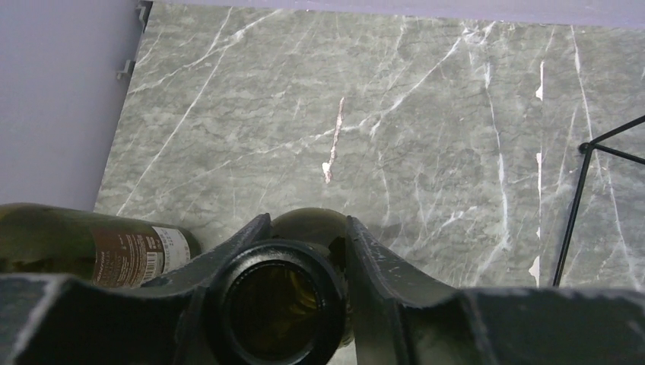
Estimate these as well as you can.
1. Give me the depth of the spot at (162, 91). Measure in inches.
16.5 inches
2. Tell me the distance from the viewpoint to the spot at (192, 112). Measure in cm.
40.8 centimetres
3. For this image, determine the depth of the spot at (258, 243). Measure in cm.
9.5 centimetres
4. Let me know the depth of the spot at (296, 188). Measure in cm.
37.3 centimetres
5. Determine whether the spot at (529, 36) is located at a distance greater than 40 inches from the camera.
no
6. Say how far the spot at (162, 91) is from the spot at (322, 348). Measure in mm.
420 millimetres
